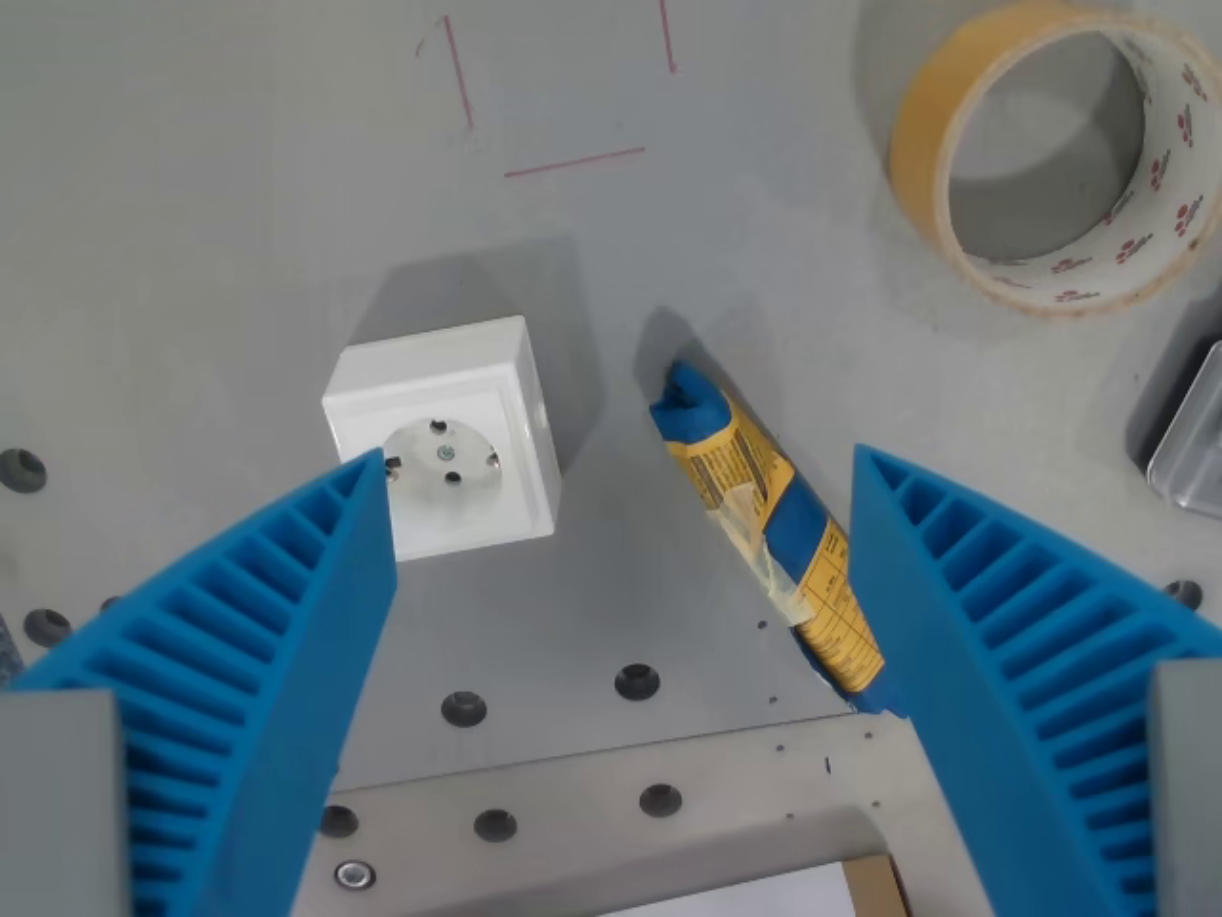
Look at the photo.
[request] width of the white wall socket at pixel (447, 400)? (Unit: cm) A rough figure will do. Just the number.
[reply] 7
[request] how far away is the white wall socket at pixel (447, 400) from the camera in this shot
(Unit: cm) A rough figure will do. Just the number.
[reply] 35
